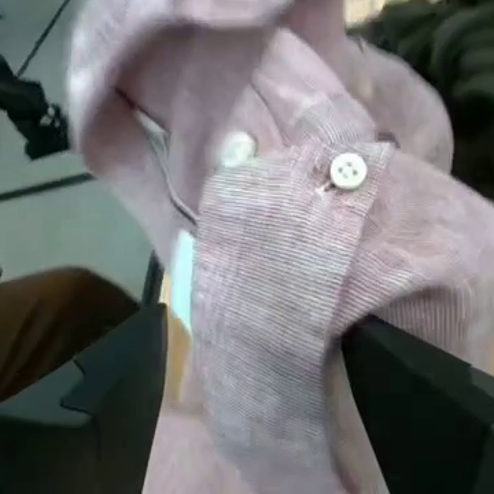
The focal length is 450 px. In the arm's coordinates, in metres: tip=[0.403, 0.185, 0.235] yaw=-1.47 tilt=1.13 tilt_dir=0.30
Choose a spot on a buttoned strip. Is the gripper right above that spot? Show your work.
Buttoned strip: at (290, 233)
Going straight down, the gripper lands at: (260, 326)
Offset right in the picture: about 0.012 m
Offset up in the picture: about 0.014 m
Picture right, in the arm's axes = (cos(yaw), sin(yaw)) = (cos(-1.47), sin(-1.47)) = (0.101, -0.995)
Picture up, in the arm's axes = (-sin(yaw), cos(yaw)) = (0.995, 0.101)
Move = offset right * picture right + offset up * picture up = 0.012 * (0.101, -0.995) + 0.014 * (0.995, 0.101) = (0.015, -0.011) m
Goal = tip + move = (0.403, 0.185) + (0.015, -0.011) = (0.418, 0.174) m
Length of the move = sqrt(0.015^2 + (-0.011)^2) = 0.019 m
Lined up (within 0.02 m)? 0.019 < 0.02, so yes
